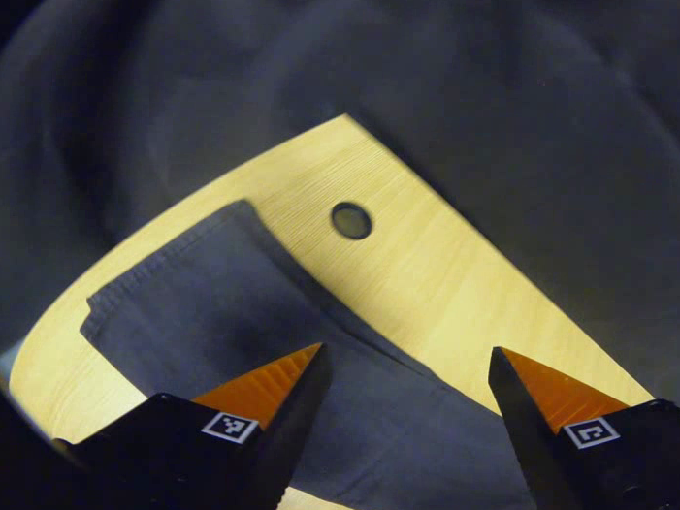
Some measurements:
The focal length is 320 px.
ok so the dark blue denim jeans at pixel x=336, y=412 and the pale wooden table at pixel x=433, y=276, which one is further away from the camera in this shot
the pale wooden table
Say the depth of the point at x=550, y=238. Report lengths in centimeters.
36.4 centimeters
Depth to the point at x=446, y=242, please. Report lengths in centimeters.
43.1 centimeters
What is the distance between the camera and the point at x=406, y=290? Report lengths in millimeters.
370 millimeters
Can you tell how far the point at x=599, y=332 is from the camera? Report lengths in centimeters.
41.4 centimeters
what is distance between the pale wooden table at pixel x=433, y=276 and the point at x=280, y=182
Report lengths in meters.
0.240 meters
